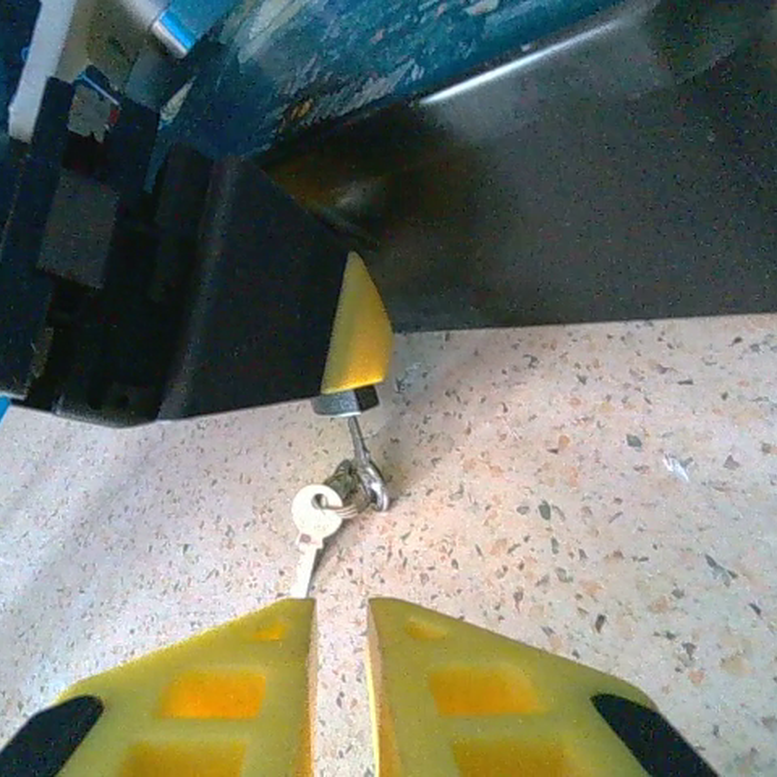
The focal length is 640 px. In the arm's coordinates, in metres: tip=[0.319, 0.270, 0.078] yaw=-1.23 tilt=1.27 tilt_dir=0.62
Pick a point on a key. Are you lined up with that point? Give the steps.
Key: pixel (318, 522)
Where the gripper would land if lowered straight down: (556, 718)
Gap right in the image: about -0.065 m
Gap up in the image: about 0.069 m
Image right, in the arm's axes = (cos(yaw), sin(yaw)) = (cos(-1.23), sin(-1.23)) = (0.334, -0.942)
Image up, in the arm's axes = (-sin(yaw), cos(yaw)) = (0.942, 0.334)
Move = gap right * image right + gap up * image up = -0.065 * (0.334, -0.942) + 0.069 * (0.942, 0.334) = (0.043, 0.084) m
Target = tip + move = (0.319, 0.270) + (0.043, 0.084) = (0.362, 0.354) m
Length of the move = sqrt(0.043^2 + 0.084^2) = 0.094 m
Lined up (within 0.02 m)? 0.094 >= 0.02, so no
